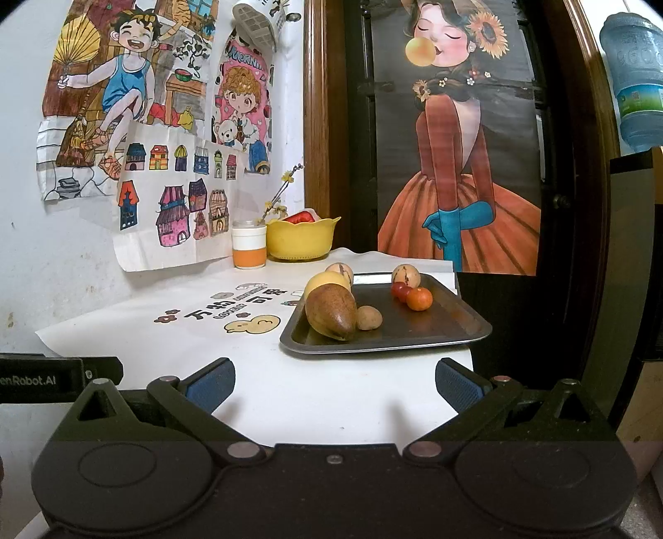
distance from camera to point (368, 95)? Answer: Its depth is about 0.960 m.
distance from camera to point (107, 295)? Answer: Its depth is about 0.391 m.
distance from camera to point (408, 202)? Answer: Its depth is about 1.022 m.
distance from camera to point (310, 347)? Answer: Its depth is about 0.269 m.
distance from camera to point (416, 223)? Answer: Its depth is about 1.033 m.
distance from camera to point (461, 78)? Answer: Its depth is about 0.851 m.
